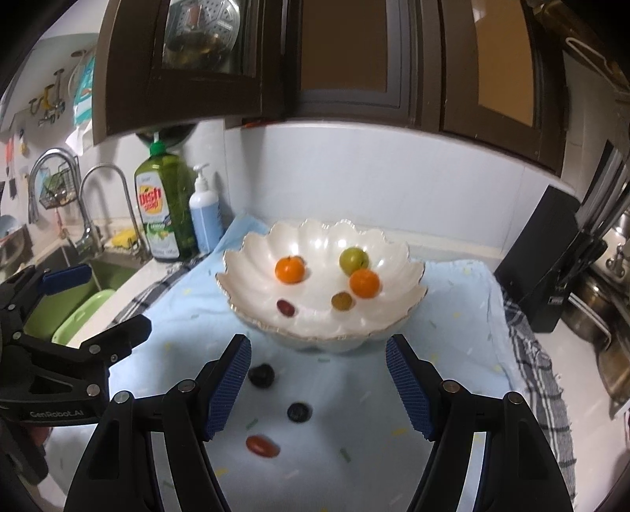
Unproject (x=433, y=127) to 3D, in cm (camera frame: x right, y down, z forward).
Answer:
(22.8, -28.4, 38.0)

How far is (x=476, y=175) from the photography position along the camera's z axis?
1.168 feet

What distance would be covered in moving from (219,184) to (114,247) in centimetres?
42.0

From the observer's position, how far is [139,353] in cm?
24.8

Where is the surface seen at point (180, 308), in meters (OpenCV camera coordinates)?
(-0.214, 0.058, 0.330)

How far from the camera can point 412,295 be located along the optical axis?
0.29 m

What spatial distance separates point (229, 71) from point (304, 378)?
506 mm

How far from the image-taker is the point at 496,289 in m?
0.35

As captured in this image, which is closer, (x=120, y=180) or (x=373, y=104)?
(x=373, y=104)

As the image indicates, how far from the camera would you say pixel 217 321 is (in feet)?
1.02

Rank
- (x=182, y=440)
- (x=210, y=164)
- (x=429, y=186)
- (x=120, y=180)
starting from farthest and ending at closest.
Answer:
(x=120, y=180), (x=210, y=164), (x=429, y=186), (x=182, y=440)

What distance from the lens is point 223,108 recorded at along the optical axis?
274 mm

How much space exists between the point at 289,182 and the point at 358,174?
131 millimetres

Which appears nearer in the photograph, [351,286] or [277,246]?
[351,286]

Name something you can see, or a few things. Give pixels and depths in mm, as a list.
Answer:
- pale blue cloth (189, 315): 319 mm
- red grape tomato (263, 446): 173 mm
- white scalloped bowl (252, 256): 390 mm
- green fruit (353, 258): 384 mm
- small yellowish fruit (341, 300): 328 mm
- dark grape (299, 412): 206 mm

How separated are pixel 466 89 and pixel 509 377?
20.09 inches

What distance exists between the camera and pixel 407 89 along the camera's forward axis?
1.324 ft

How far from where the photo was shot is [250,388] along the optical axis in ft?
0.77
